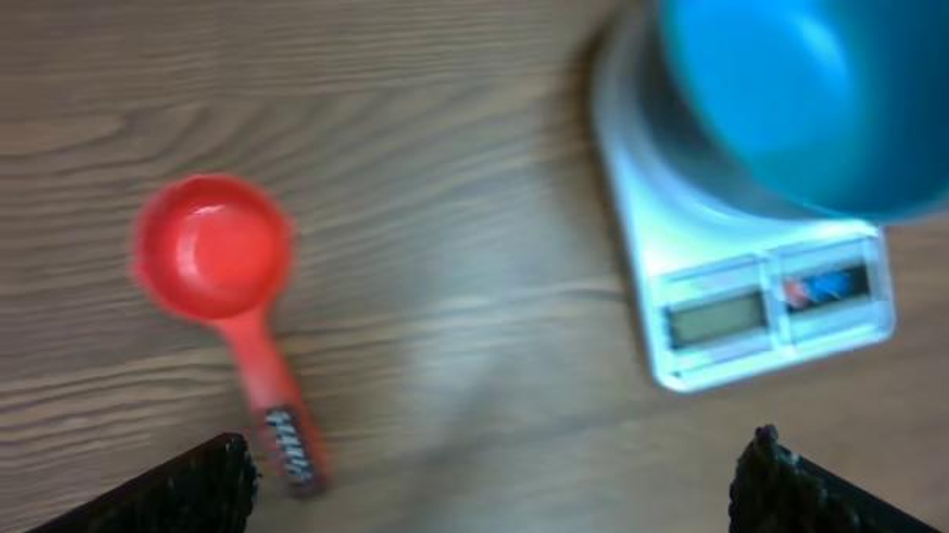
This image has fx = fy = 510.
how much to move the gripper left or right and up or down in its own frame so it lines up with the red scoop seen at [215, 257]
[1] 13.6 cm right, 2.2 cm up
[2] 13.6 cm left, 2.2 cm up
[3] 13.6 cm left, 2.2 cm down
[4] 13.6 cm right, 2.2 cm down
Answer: 3
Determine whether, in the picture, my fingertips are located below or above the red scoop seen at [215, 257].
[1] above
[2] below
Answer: 2
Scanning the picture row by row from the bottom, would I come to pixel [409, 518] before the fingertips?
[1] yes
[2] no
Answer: 1
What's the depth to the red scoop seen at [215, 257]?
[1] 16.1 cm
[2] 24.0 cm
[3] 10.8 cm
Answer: 2
